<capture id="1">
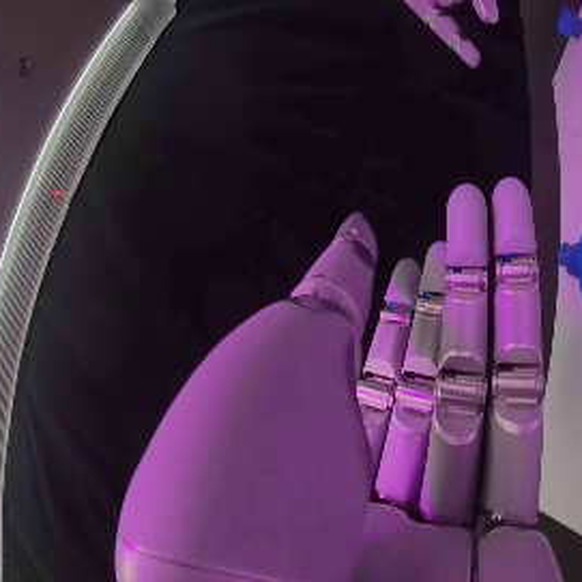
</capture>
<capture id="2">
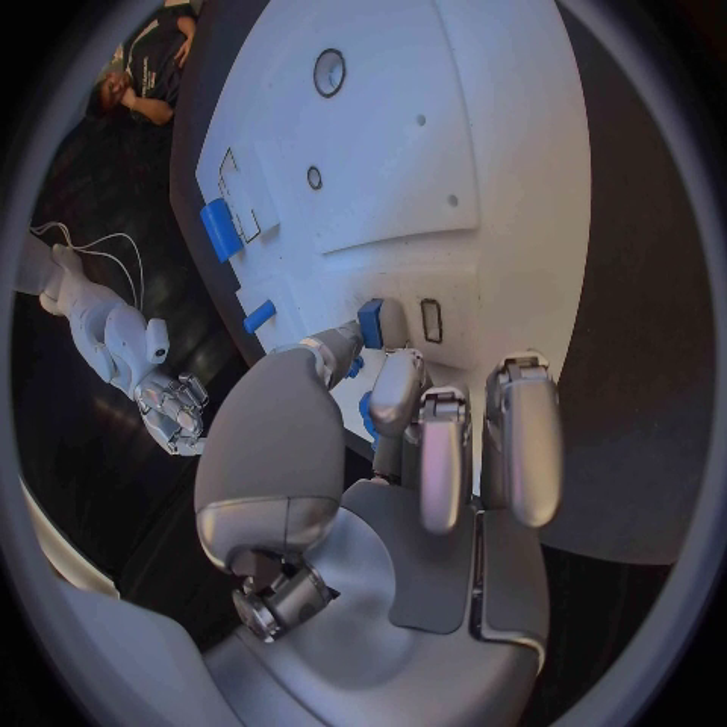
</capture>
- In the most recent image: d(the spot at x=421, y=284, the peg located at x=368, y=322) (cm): 3.7
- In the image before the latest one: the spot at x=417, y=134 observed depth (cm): 66.5
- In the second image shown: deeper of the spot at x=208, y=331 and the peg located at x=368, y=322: spot at x=208, y=331
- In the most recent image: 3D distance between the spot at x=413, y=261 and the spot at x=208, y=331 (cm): 119.7
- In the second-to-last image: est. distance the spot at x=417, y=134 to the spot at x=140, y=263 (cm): 82.1
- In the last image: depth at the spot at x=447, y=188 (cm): 7.4
